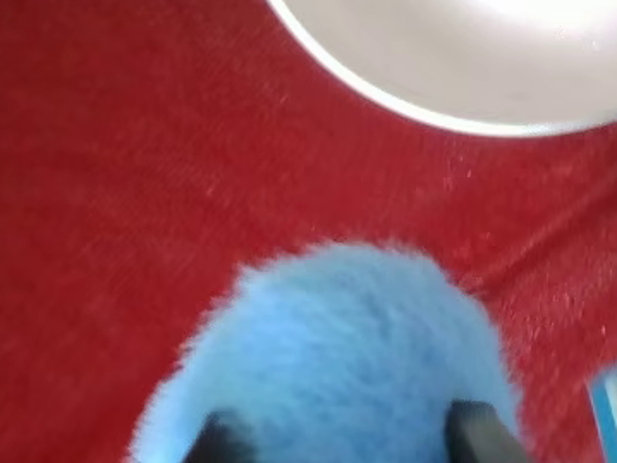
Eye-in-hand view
far object point x=590, y=11 vs point x=64, y=129: point x=64, y=129
point x=250, y=181 → point x=73, y=112 length: 7.0 centimetres
more remote of point x=488, y=42 and point x=73, y=112: point x=73, y=112
distance from camera to point x=250, y=181: 35.2 centimetres
range to point x=213, y=85: 35.4 centimetres
distance from camera to point x=95, y=12: 36.5 centimetres
